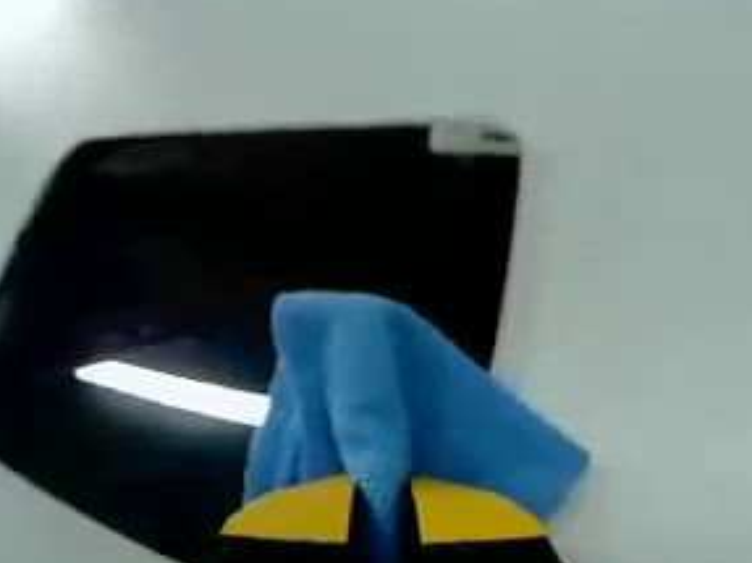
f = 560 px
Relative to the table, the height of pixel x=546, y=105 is 0mm.
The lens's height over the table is 145mm.
